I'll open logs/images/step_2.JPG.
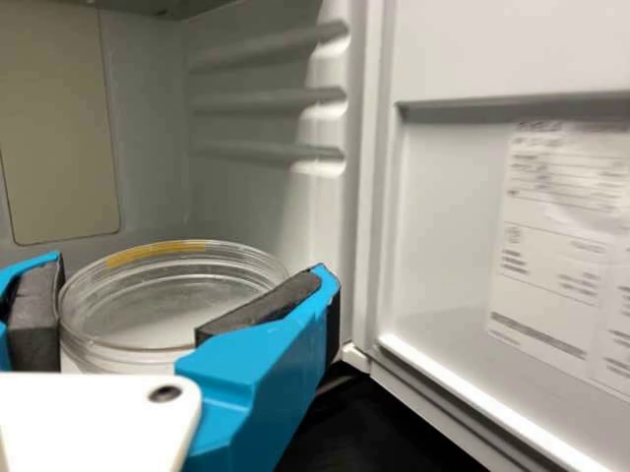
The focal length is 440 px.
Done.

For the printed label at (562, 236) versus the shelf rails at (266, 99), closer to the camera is the printed label.
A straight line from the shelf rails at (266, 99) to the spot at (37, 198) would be 25 centimetres long.
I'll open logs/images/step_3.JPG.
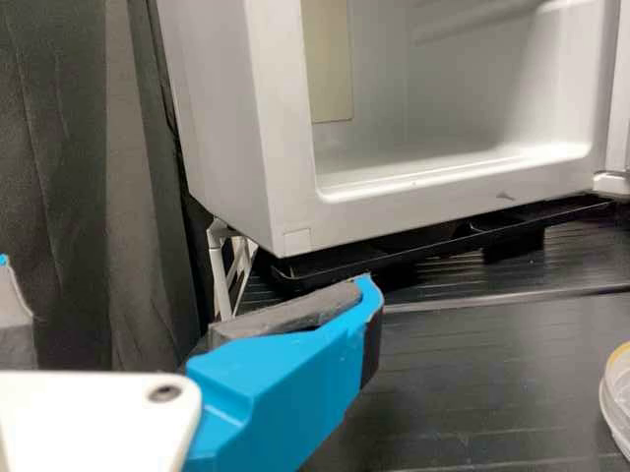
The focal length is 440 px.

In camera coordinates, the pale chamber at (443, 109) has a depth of 56 centimetres.
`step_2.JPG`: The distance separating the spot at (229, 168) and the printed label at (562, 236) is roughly 35 centimetres.
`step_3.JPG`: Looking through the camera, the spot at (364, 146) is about 61 centimetres away.
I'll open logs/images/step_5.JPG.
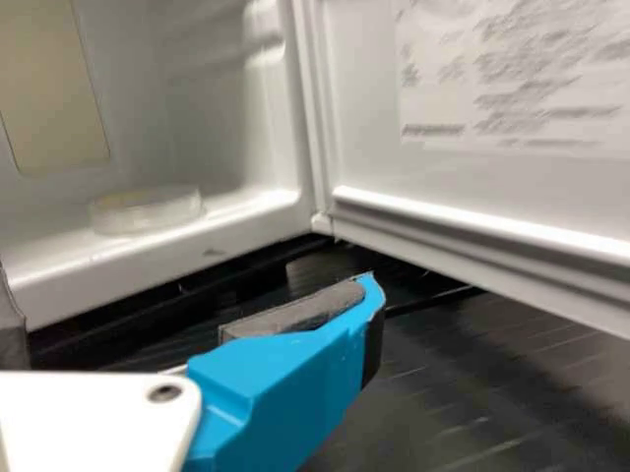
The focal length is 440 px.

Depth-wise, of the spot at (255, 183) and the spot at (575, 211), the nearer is the spot at (575, 211).
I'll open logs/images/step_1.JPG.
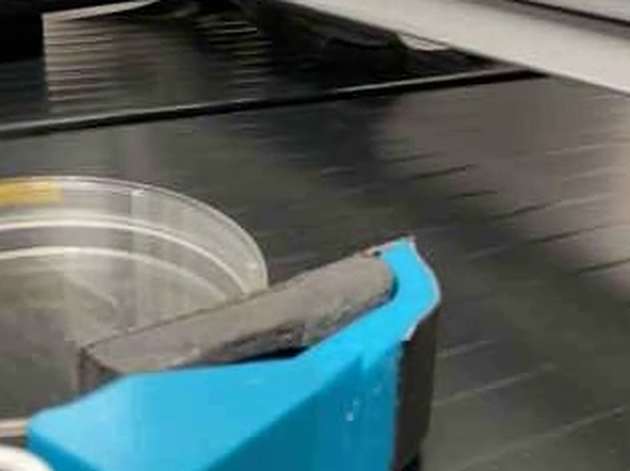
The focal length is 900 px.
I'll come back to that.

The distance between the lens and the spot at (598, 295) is 24 centimetres.
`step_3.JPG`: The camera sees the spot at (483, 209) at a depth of 36 centimetres.
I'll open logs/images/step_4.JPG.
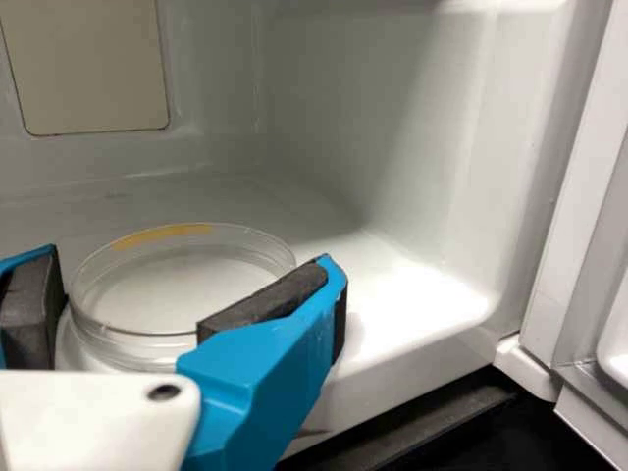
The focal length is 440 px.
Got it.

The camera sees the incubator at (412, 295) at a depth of 22 centimetres.
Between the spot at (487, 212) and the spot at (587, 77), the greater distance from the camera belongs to the spot at (487, 212).
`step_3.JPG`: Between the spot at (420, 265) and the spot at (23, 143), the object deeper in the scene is the spot at (23, 143).
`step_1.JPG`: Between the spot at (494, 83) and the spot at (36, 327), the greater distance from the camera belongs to the spot at (494, 83).
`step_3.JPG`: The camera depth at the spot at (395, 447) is 18 centimetres.
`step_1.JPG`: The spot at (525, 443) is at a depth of 18 centimetres.
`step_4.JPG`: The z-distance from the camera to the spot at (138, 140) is 36 centimetres.
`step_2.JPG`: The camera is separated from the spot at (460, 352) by 29 centimetres.
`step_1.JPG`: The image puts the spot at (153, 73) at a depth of 40 centimetres.
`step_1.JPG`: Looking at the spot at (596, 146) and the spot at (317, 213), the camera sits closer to the spot at (317, 213).
